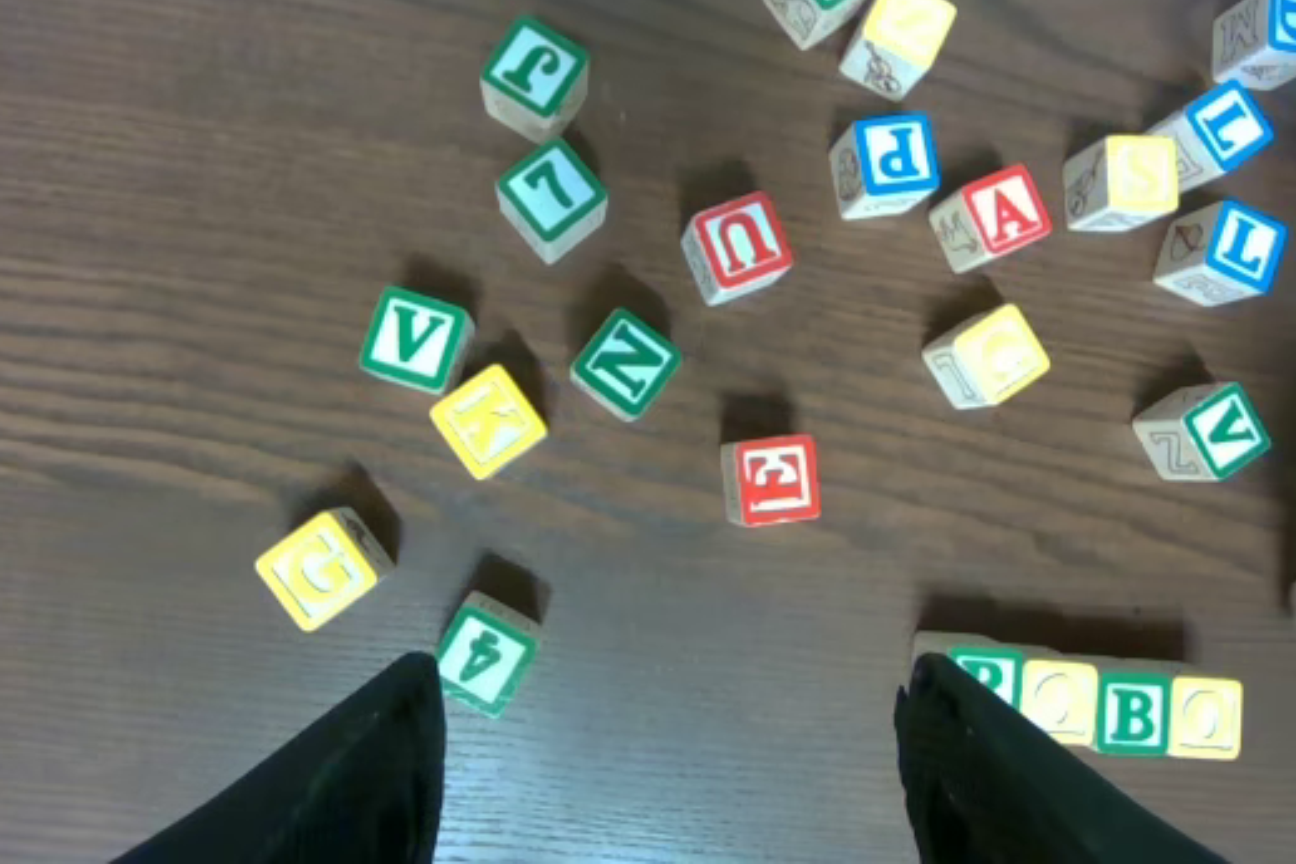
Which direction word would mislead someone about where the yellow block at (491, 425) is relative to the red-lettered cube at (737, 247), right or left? right
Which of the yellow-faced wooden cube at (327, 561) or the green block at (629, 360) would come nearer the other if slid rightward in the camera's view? the yellow-faced wooden cube
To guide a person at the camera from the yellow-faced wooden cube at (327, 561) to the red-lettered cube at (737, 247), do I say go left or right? right
